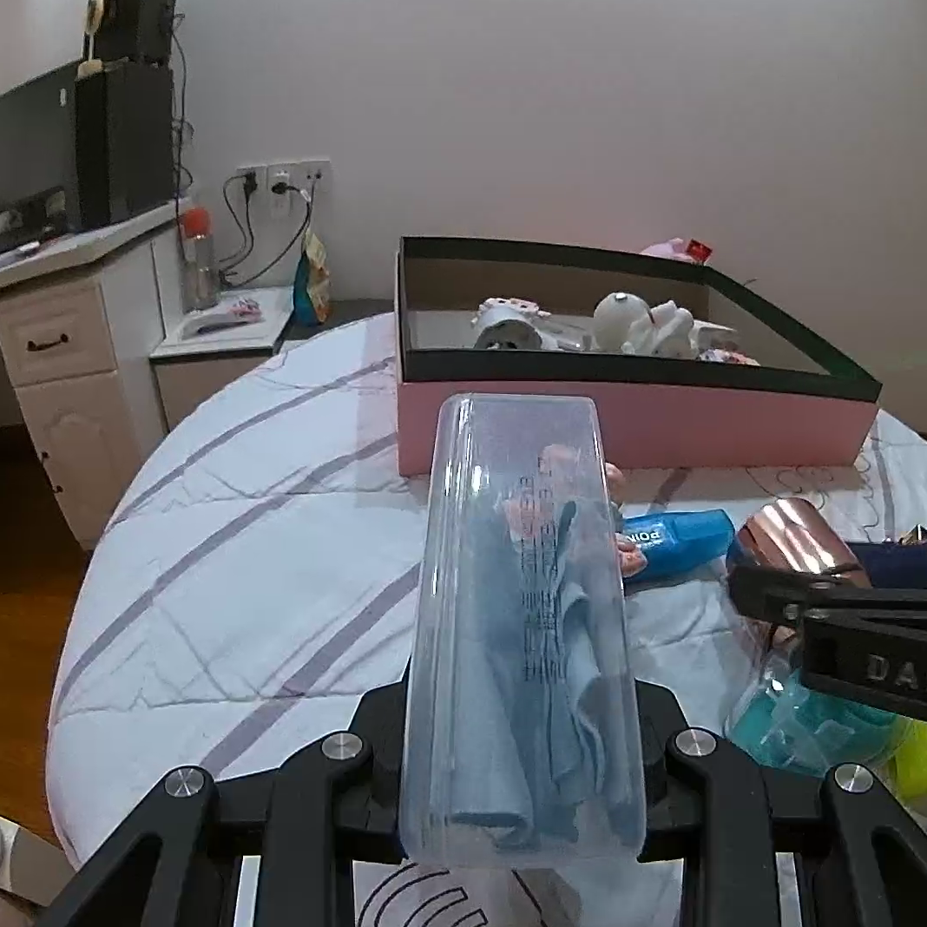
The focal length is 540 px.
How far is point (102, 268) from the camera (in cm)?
67.7
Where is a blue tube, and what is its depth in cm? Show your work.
Position in the image: (676, 542)
Edges: (675, 512), (683, 572)
Size in pixels = √((683 - 675)² + (572 - 512)²) = 61 px
True size ≈ 2.4 cm
Distance from the camera = focal length · true size / size in pixels = 540 · 2.4 / 61 = 21.2 cm
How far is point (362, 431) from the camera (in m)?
0.253
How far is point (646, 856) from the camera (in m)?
0.065
